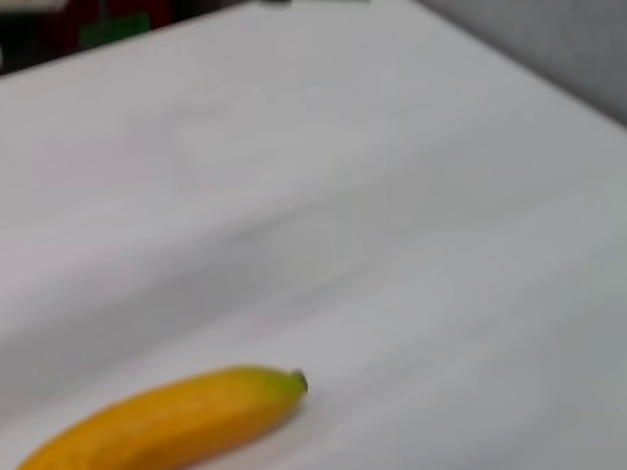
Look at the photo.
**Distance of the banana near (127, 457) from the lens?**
Relative to the camera, the banana near (127, 457) sits at a depth of 42.2cm.

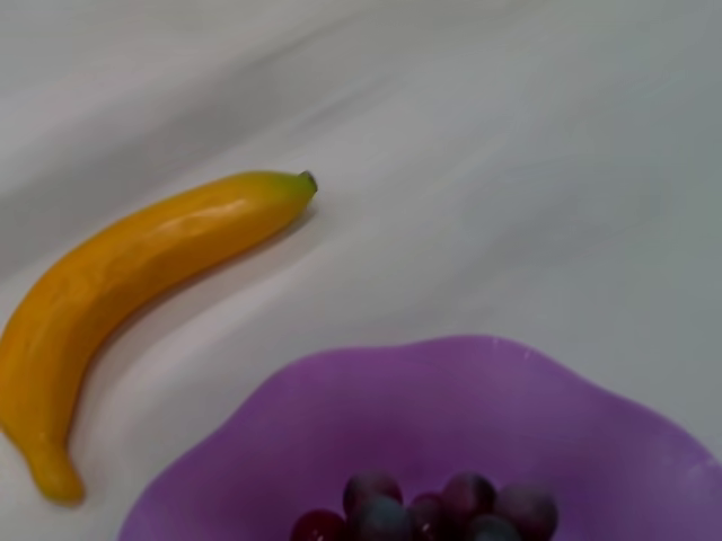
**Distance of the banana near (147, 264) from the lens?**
Relative to the camera, the banana near (147, 264) sits at a depth of 31.8cm.

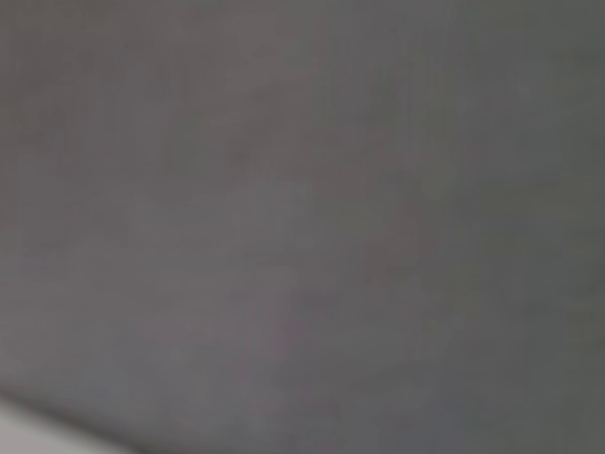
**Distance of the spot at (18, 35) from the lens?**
Relative to the camera, the spot at (18, 35) sits at a depth of 50.3cm.

